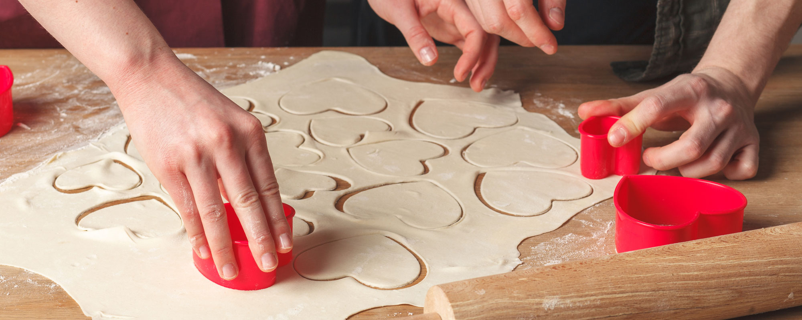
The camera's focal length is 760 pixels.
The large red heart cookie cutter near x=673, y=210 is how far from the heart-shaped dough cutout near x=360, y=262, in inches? 8.0 inches
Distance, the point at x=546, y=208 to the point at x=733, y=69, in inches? 7.9 inches
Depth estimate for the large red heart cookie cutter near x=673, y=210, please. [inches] 19.1 inches
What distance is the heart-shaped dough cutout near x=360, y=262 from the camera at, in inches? 18.2 inches
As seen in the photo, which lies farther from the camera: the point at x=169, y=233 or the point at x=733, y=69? the point at x=733, y=69
